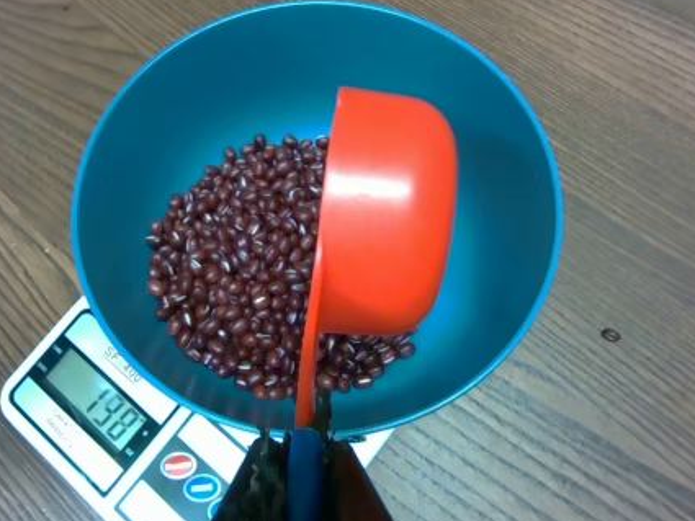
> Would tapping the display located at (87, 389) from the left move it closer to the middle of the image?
yes
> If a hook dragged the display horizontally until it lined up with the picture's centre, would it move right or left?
right
